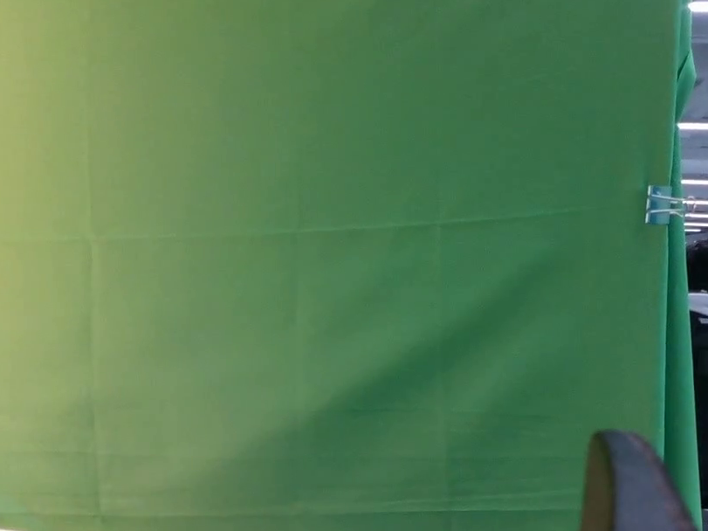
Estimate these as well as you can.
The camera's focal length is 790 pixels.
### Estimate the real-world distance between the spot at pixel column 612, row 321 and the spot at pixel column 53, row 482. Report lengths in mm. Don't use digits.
five hundred eighteen millimetres

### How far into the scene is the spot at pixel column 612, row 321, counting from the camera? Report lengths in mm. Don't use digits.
six hundred fifty-four millimetres

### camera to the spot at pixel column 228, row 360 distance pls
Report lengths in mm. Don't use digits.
seven hundred nine millimetres

